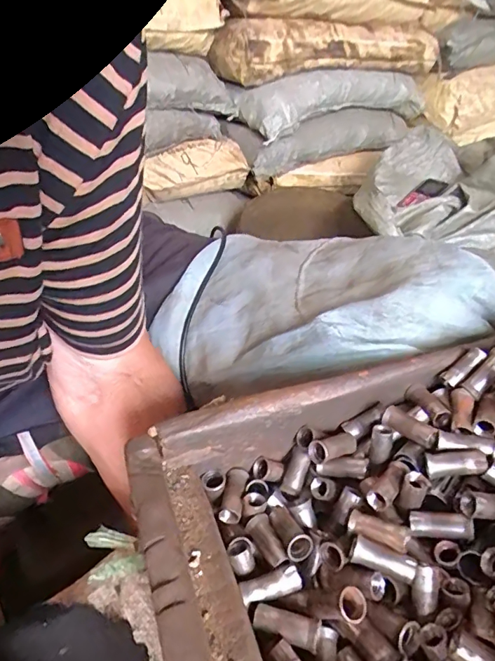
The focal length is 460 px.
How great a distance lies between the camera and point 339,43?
91.0cm

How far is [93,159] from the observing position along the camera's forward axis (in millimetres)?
202

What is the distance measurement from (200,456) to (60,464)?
0.953ft

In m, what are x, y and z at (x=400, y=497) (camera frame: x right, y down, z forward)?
(0.068, 0.074, 0.202)

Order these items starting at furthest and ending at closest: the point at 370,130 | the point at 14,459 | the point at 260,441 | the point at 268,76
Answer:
the point at 370,130
the point at 268,76
the point at 14,459
the point at 260,441

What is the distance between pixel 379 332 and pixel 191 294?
156 millimetres

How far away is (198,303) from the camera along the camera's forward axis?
36.2 centimetres

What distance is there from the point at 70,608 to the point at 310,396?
16.0 centimetres

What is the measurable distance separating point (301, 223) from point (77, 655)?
32.07 inches

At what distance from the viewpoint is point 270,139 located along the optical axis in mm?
922

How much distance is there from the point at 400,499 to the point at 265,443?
0.067 m

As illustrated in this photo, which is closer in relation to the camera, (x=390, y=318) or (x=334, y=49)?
(x=390, y=318)

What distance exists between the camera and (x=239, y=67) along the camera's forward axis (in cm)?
87.6

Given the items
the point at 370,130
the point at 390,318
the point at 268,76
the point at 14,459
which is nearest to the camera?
the point at 390,318

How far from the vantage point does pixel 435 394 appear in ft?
0.782

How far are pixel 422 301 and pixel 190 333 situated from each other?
172 mm

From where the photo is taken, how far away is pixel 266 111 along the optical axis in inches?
36.05

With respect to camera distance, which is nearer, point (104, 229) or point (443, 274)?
point (104, 229)

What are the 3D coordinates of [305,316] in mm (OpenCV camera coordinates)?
(39, -10, 308)

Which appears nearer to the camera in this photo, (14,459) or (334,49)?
(14,459)

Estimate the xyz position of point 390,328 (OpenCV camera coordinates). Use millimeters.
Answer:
(85, -1, 271)

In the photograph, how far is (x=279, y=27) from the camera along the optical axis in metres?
0.853

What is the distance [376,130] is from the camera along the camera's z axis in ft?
3.596
